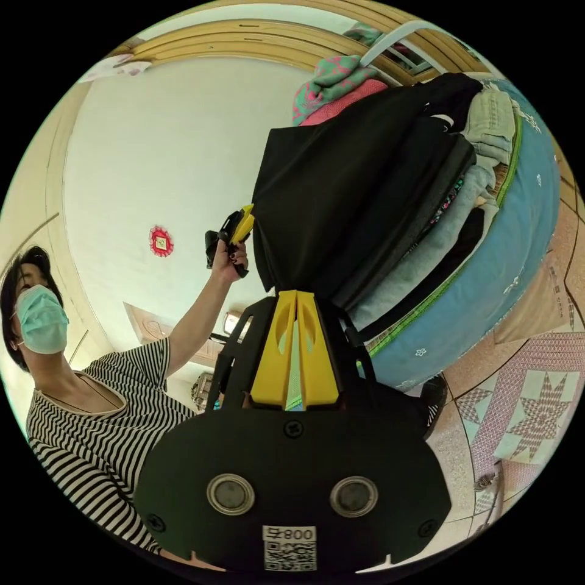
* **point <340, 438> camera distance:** 4 cm
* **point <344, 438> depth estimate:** 4 cm
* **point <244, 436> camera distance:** 4 cm
